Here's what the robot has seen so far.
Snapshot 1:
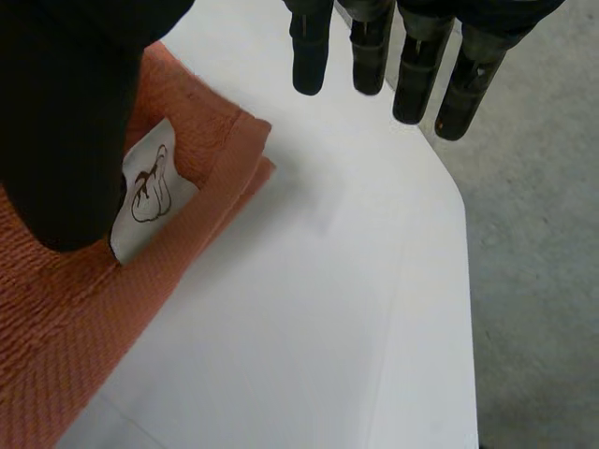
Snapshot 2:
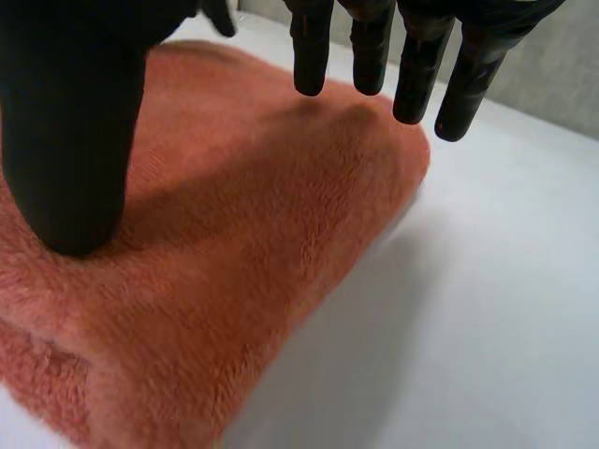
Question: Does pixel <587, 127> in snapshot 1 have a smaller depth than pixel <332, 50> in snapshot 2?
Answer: yes

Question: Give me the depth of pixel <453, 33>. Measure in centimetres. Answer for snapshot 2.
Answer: about 57.8 centimeters

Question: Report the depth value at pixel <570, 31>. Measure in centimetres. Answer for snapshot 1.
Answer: about 44.8 centimeters

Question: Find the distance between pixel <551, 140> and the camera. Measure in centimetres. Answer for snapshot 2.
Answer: about 46.6 centimeters

